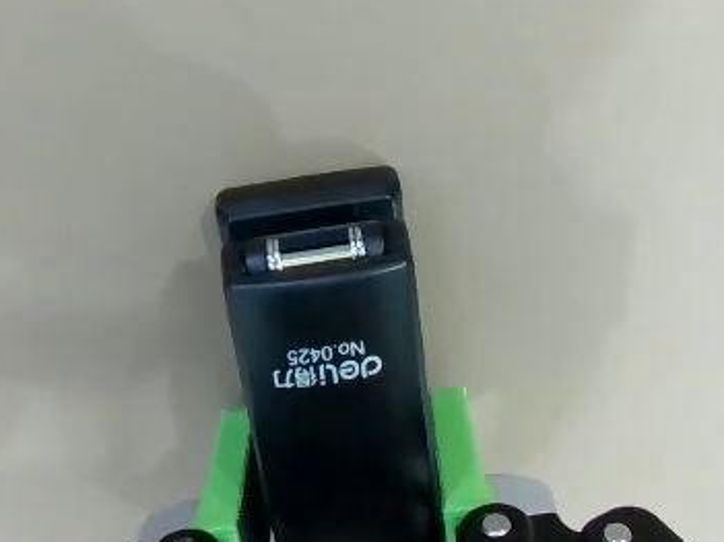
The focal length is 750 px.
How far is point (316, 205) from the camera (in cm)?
11.3
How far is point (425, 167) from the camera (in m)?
0.137
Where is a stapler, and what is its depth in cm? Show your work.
Pixel: (328, 411)
Edge pixels: (256, 452), (433, 426)
Size in pixels = sqrt((433 - 256)**2 + (452 - 426)**2) = 179 px
True size ~ 2.8 cm
Depth = focal length * true size / size in pixels = 750 * 2.8 / 179 = 11.7 cm
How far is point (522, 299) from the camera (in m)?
0.151
